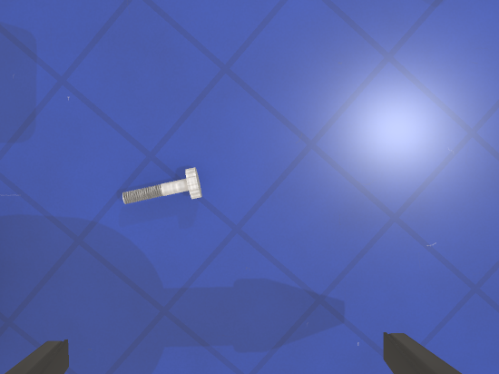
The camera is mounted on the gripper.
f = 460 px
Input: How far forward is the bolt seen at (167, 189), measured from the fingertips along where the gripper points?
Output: 2.0 cm.
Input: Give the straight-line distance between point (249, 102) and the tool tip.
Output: 9.2 cm.
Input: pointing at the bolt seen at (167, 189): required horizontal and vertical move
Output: Left by 2.3 cm and up by 5.4 cm.
